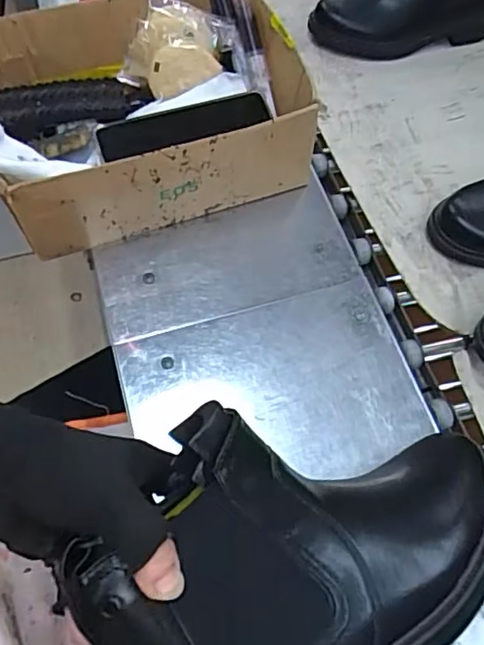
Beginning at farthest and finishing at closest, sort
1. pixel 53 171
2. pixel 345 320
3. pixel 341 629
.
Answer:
pixel 345 320, pixel 53 171, pixel 341 629

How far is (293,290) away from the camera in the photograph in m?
0.521

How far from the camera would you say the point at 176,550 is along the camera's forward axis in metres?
0.281

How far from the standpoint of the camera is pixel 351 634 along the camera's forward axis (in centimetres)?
31.1

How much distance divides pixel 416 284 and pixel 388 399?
0.139 metres

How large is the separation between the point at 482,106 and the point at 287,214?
0.296 m

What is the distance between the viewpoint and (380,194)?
1.980 feet

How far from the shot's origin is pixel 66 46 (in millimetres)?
544

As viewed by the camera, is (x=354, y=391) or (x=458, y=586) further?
(x=354, y=391)

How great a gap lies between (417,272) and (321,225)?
0.107 m

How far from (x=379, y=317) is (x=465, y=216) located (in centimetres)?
14.7

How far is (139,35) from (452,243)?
14.09 inches

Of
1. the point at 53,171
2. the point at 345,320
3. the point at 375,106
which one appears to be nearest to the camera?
the point at 53,171

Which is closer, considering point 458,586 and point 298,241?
point 458,586

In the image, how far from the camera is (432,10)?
0.667m

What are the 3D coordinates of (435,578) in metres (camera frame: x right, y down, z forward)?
(0.109, 0.143, 0.338)

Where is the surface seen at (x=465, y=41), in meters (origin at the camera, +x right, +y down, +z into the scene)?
(0.277, -0.348, 0.701)

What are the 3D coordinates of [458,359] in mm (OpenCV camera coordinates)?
(197, 33, 535)

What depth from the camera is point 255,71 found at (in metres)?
0.550

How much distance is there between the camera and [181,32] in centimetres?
53.7

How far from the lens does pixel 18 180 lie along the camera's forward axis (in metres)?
0.435

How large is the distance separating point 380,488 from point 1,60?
49.3 cm
